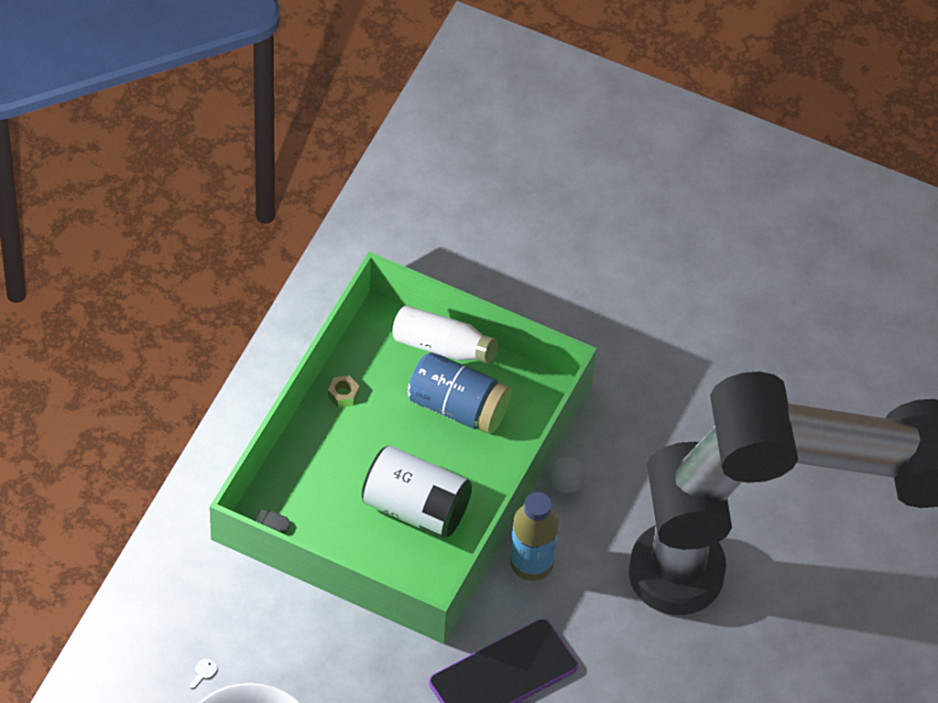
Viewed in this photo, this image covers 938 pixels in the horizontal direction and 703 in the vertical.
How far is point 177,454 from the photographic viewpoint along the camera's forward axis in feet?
17.308

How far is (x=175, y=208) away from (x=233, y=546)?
1.230 m

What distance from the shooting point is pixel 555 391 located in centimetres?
450.8

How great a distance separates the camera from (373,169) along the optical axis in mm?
4682

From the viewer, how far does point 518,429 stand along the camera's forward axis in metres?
4.476

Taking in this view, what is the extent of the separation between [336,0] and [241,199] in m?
0.396

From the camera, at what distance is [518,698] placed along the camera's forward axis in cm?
427.2

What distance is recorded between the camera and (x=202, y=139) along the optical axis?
5578mm

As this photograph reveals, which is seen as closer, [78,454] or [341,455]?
[341,455]

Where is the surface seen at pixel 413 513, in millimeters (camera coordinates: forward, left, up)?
(4349, 63, -186)

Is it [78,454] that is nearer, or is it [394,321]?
[394,321]

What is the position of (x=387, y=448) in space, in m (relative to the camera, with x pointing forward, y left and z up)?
(4.375, 0.094, -0.111)

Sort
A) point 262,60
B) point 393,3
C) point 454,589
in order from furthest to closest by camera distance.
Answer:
point 393,3 → point 262,60 → point 454,589

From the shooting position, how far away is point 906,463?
4159mm

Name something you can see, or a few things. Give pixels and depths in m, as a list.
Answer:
- nut [341,398]: 4.471 m
- plug [274,521]: 4.379 m

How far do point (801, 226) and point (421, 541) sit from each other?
654mm

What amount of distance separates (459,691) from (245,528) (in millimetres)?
307

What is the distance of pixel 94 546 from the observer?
5188mm
